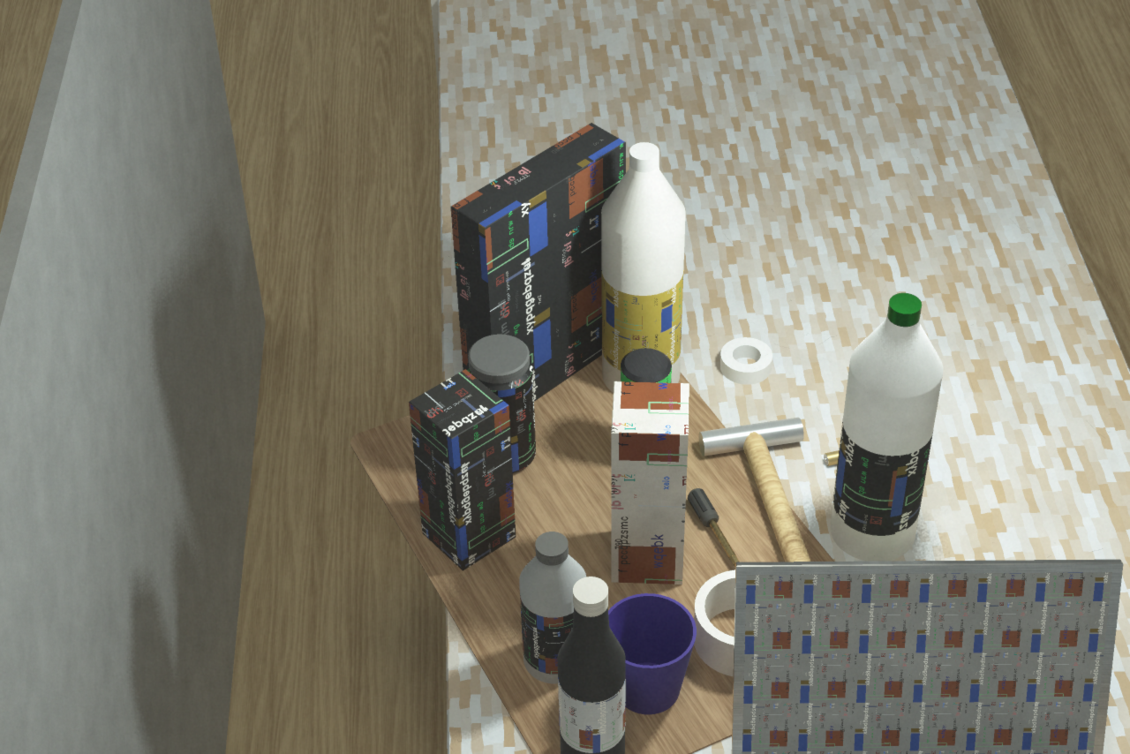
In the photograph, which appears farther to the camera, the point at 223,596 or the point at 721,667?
the point at 223,596

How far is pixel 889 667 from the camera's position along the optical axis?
1636 millimetres

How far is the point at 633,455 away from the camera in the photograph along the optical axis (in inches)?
67.86

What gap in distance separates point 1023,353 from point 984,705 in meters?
0.568

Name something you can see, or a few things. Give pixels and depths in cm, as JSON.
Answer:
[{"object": "box", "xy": [648, 481], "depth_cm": 174.7}]

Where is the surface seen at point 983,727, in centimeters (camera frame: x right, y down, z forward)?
(37.8, 31.7, 165.7)

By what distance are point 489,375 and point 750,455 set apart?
0.986 ft

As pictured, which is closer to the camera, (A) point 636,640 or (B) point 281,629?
(A) point 636,640

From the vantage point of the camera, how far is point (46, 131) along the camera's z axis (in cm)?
167.5

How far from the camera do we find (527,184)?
187.6 cm

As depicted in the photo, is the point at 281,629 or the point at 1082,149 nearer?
the point at 281,629

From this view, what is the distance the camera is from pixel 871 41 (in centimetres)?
256.8

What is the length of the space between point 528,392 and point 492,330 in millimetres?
78

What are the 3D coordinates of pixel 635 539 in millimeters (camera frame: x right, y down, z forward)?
(69, 161, 1805)

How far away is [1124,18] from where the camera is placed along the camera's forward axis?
3742mm

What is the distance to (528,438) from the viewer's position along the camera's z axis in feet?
6.362

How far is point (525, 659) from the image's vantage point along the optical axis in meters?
1.763

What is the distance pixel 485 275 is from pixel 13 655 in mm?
631
